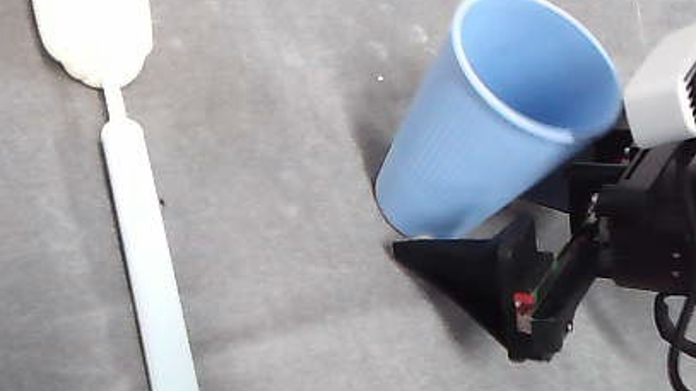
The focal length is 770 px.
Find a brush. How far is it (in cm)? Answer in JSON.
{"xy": [146, 285], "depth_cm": 32.3}
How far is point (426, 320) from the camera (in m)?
0.38
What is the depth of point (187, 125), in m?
0.39
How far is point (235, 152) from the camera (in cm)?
39.6
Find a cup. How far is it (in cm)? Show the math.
Pixel: (495, 113)
Opposite edges: (418, 90), (564, 162)
Size in pixels = √((564 − 418)² + (162 − 90)²) = 163 px
True size ≈ 7.0 cm
Distance from the camera = focal length × true size ÷ size in pixels = 770 × 7.0 ÷ 163 = 33.1 cm
